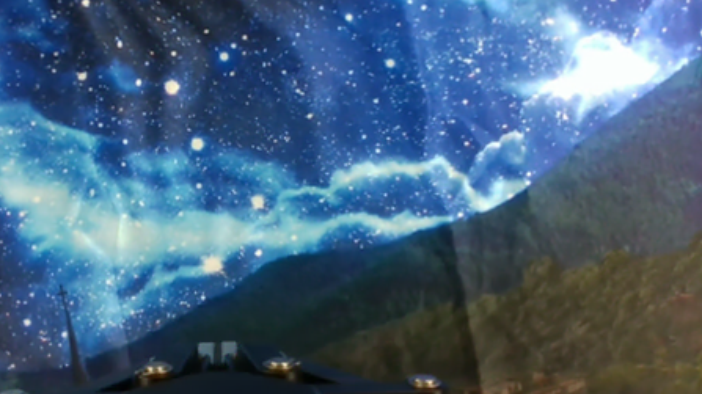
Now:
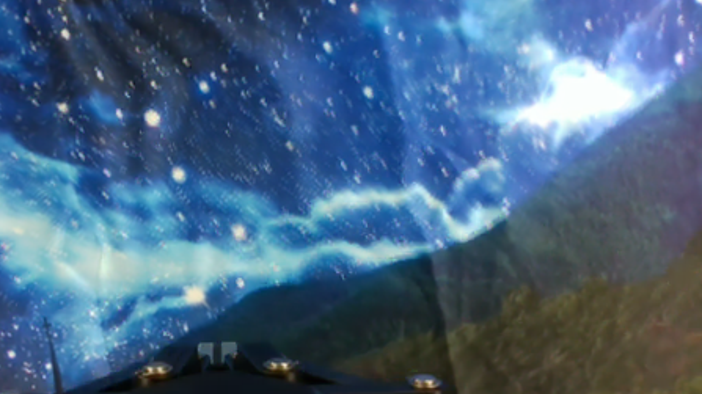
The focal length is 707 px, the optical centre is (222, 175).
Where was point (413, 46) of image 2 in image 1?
[437, 18]
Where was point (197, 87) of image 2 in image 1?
[217, 57]
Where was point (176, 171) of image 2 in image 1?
[196, 141]
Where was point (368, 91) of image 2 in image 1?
[390, 63]
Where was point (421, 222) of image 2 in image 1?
[442, 193]
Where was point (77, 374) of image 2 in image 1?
[93, 342]
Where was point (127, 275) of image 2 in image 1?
[145, 244]
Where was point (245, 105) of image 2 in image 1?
[267, 76]
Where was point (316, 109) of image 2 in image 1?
[337, 79]
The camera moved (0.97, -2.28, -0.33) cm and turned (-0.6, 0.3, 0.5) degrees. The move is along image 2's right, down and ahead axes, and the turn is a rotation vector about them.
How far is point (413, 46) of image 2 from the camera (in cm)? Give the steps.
In image 1: (437, 18)
Lens distortion: small
Corrected for the turn = (437, 18) rotated by (0.6, -0.3, -0.5) degrees = (432, 9)
Parallax in y = 9 - 46 = -37 px
Pixels from centre = 9 - 175 = -166 px
Depth = (focal length * move down - pixels from centre * move ahead) / parallax = (707 * (-2.28) - (-166) * (-0.33)) / (-37) = (-1611.96 - 54.78) / (-37) = -1666.74 / (-37) = 45.0 cm
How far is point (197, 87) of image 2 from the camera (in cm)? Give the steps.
In image 1: (217, 57)
Lens distortion: small
Corrected for the turn = (217, 57) rotated by (0.6, -0.3, -0.5) degrees = (212, 49)
Parallax in y = 49 - 87 = -38 px
Pixels from centre = 49 - 175 = -126 px
Depth = (focal length * move down - pixels from centre * move ahead) / parallax = (707 * (-2.28) - (-126) * (-0.33)) / (-38) = (-1611.96 - 41.58) / (-38) = -1653.54 / (-38) = 43.5 cm
